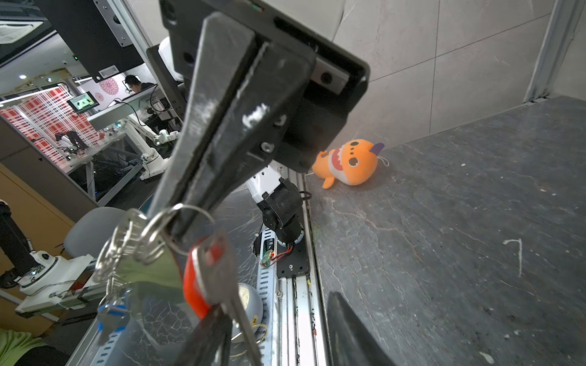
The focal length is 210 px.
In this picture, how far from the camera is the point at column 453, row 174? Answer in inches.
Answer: It's 18.7 in away.
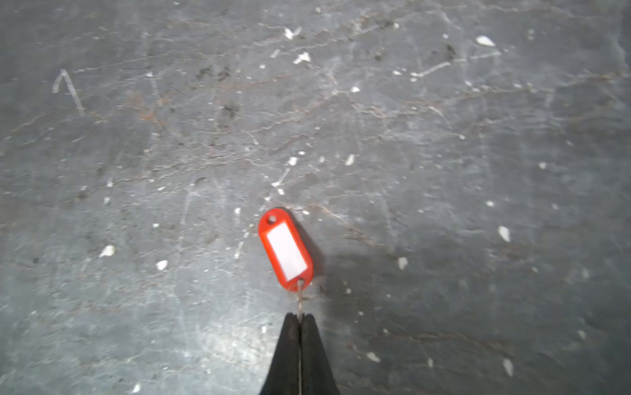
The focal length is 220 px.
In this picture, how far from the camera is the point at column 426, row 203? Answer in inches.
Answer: It's 4.8 in away.
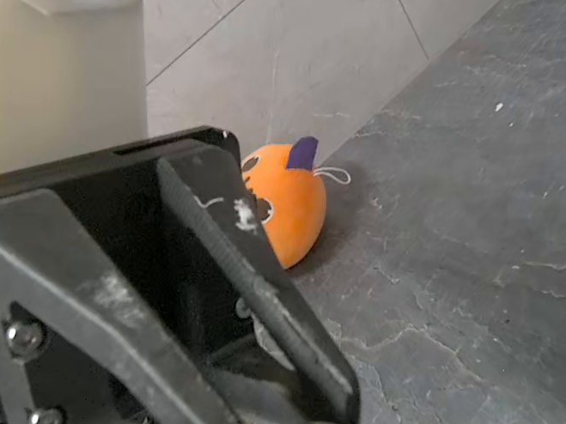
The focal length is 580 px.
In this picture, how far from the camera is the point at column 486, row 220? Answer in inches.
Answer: It's 18.8 in away.
